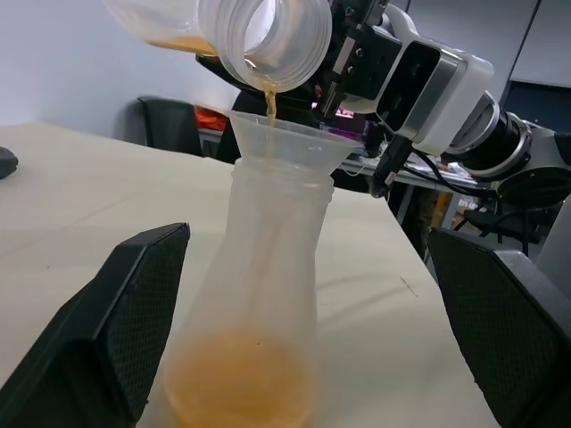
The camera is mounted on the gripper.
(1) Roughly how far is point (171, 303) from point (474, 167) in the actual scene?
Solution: Looks like 11.4 in.
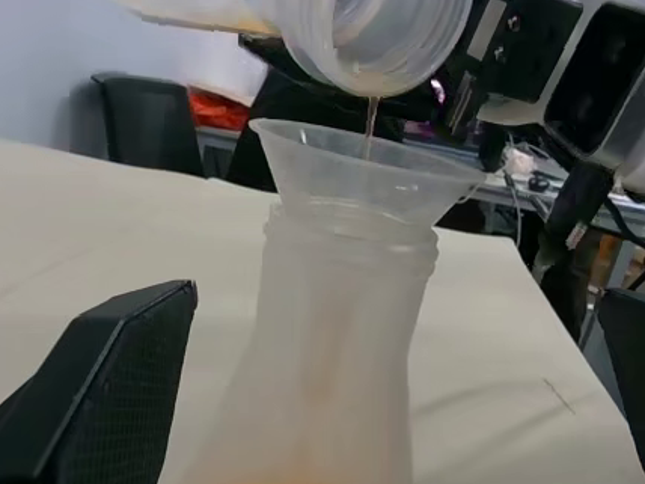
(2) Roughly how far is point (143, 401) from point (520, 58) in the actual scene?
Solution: Looks like 6.0 in.
